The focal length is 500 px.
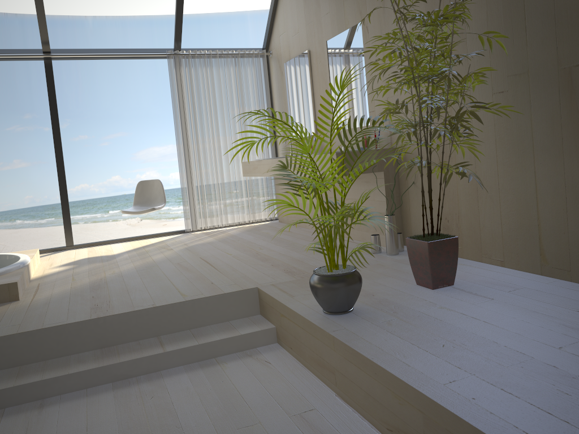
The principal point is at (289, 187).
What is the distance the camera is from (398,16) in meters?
3.69

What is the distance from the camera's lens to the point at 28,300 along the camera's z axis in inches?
128

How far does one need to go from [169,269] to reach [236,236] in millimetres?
1446

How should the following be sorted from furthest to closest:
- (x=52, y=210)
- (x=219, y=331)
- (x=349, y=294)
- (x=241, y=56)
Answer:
(x=52, y=210)
(x=241, y=56)
(x=219, y=331)
(x=349, y=294)

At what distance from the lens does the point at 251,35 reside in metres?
15.9

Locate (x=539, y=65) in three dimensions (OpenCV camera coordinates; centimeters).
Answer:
(131, -63, 262)

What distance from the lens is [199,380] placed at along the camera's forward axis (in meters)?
2.43

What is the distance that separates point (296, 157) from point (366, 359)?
91 centimetres

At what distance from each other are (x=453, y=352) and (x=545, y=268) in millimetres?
1188

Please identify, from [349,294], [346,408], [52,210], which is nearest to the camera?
[346,408]

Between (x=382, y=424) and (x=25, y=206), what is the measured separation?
14.7 meters

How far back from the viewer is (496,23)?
2.85m

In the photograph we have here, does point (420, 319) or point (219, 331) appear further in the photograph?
point (219, 331)

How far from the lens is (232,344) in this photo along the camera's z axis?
2732mm

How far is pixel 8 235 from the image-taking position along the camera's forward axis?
14.0m

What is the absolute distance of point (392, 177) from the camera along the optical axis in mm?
3885

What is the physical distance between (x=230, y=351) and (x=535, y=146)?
1991 mm

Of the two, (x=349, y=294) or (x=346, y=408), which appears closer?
(x=346, y=408)

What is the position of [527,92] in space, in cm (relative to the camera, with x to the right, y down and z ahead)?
(129, -51, 271)

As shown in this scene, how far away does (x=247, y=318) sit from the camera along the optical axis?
3024mm

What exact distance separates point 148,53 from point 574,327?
4919 millimetres

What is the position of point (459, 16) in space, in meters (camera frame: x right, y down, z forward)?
(0.80, -0.80, 2.35)

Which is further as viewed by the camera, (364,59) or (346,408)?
(364,59)
